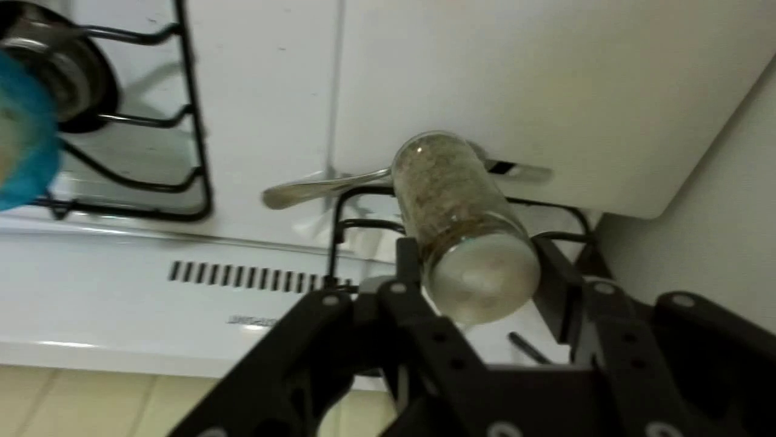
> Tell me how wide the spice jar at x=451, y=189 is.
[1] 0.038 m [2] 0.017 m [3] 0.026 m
[1]
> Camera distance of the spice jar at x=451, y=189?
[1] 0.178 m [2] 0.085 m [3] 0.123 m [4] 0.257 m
[1]
